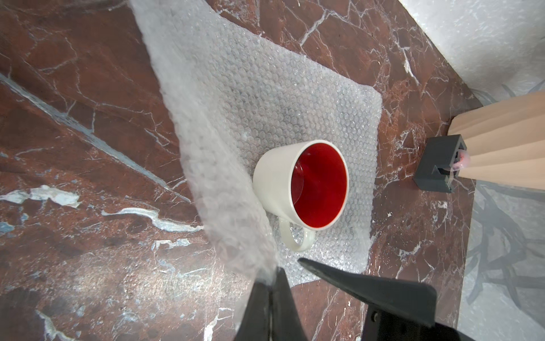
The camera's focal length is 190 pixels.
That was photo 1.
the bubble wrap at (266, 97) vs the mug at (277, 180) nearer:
the mug
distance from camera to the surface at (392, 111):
0.382 m
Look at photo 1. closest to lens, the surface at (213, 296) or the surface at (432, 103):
the surface at (213, 296)
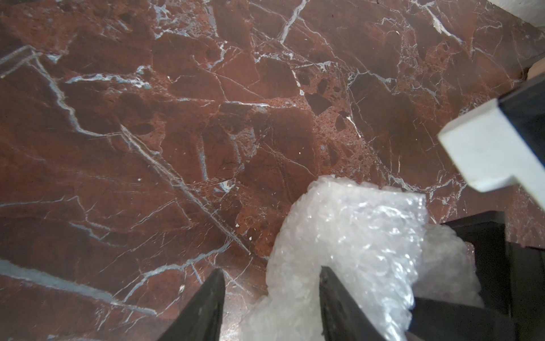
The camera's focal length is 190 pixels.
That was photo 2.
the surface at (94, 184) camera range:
0.138 m
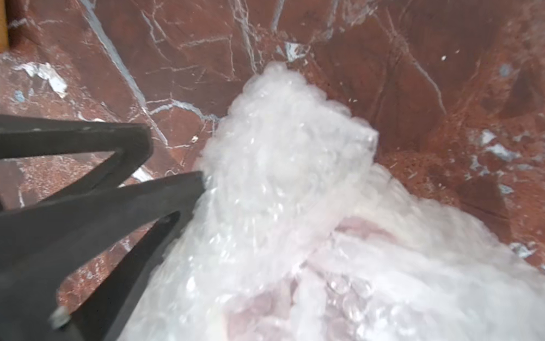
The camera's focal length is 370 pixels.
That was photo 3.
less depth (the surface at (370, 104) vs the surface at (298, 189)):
the surface at (298, 189)
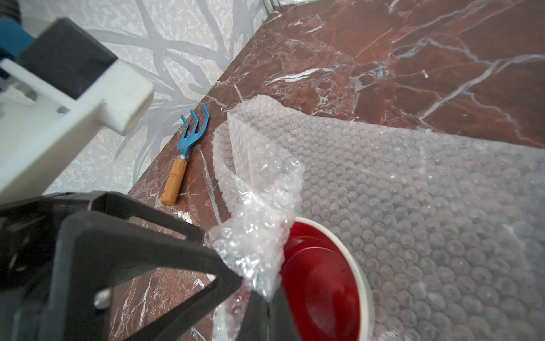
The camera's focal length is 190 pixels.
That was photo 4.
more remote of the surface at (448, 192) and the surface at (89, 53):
the surface at (448, 192)
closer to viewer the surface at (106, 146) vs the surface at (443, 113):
the surface at (443, 113)
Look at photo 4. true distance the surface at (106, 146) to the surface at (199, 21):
0.344 m
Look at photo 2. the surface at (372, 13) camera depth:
0.255 m
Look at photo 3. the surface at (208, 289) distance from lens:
0.126 m
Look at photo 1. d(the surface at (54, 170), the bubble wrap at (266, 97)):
0.220 m
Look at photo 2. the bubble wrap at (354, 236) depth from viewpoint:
0.102 m
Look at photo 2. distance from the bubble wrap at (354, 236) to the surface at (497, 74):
0.448 m
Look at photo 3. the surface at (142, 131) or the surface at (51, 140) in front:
the surface at (51, 140)
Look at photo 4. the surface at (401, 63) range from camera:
0.231 m
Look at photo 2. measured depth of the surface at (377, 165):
0.217 m
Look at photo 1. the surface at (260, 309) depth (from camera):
0.068 m
